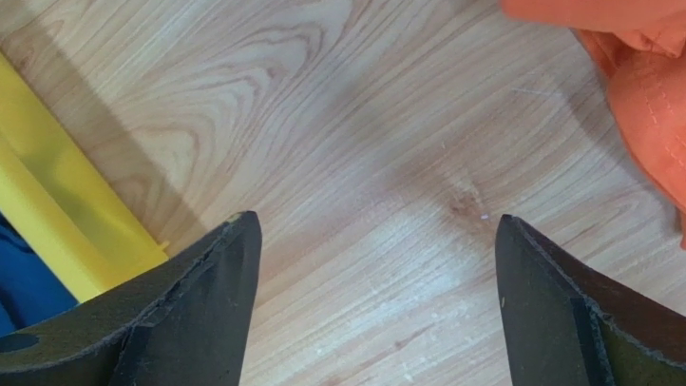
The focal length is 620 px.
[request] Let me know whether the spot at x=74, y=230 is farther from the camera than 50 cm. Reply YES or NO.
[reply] NO
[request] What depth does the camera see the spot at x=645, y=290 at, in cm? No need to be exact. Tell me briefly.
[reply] 24 cm from the camera.
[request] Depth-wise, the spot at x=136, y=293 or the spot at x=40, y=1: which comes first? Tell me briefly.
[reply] The spot at x=136, y=293, it seems.
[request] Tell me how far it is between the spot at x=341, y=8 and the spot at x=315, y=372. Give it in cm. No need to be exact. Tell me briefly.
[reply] Roughly 16 cm in a straight line.
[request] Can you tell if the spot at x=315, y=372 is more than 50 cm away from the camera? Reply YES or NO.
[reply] NO
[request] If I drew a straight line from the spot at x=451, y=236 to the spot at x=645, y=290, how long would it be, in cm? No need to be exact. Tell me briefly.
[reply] My estimate is 8 cm.
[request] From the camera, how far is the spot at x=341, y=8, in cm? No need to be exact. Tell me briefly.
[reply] I'd estimate 24 cm.
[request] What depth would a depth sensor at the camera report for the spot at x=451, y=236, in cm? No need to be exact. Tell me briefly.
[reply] Roughly 25 cm from the viewpoint.
